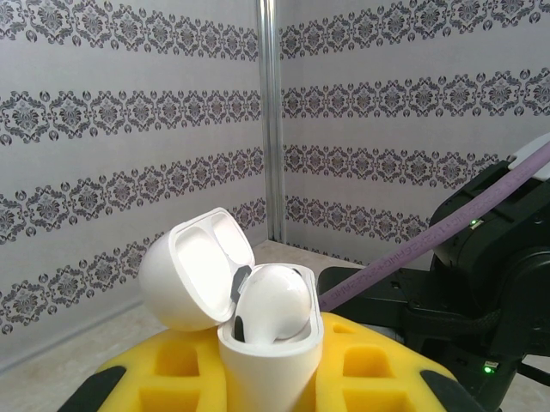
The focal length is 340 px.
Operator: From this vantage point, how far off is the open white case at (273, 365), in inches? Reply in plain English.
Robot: 2.3 inches, roughly.
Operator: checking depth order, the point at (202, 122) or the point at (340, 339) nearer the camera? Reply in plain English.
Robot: the point at (340, 339)
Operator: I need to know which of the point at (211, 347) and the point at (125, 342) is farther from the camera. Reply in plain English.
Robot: The more distant is the point at (125, 342).
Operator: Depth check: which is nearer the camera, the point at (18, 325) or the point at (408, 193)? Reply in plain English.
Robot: Pretty sure it's the point at (18, 325).
